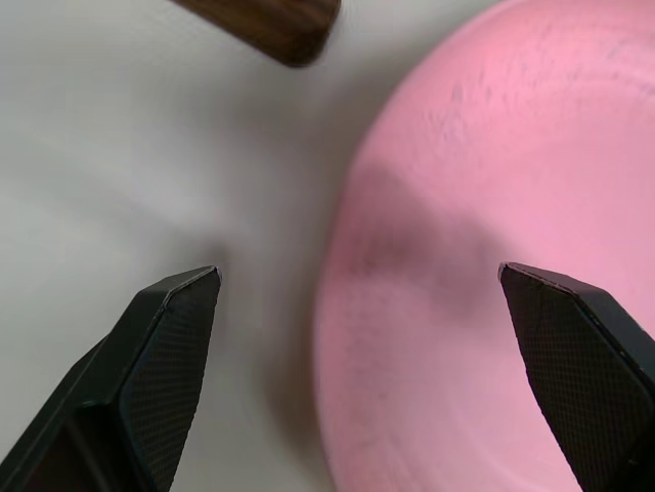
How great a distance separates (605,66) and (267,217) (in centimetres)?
12.2

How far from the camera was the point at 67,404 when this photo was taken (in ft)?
0.186

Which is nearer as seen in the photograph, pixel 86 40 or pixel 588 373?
pixel 588 373

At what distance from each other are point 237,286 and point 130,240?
3.1 cm

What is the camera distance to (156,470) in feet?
0.212

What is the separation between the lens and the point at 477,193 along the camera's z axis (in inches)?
5.07

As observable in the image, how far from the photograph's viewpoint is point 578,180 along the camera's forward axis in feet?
0.451

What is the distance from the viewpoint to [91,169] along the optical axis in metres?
0.109

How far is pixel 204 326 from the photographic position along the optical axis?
0.292 ft

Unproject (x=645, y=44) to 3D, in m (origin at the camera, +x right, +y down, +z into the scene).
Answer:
(0.105, -0.066, 0.130)

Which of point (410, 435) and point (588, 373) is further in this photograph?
point (410, 435)

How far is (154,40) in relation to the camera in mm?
119

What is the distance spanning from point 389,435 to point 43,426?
0.088 metres

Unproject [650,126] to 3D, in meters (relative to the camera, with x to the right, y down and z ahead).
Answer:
(0.114, -0.042, 0.139)

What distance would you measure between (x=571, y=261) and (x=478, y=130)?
0.055m

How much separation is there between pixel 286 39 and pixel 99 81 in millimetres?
56

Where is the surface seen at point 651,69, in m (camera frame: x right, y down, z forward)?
(0.110, -0.059, 0.133)

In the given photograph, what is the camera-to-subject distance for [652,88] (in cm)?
13.6

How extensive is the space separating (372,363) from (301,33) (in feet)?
0.330

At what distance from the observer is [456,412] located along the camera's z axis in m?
0.122

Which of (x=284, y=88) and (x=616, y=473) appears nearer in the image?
(x=616, y=473)
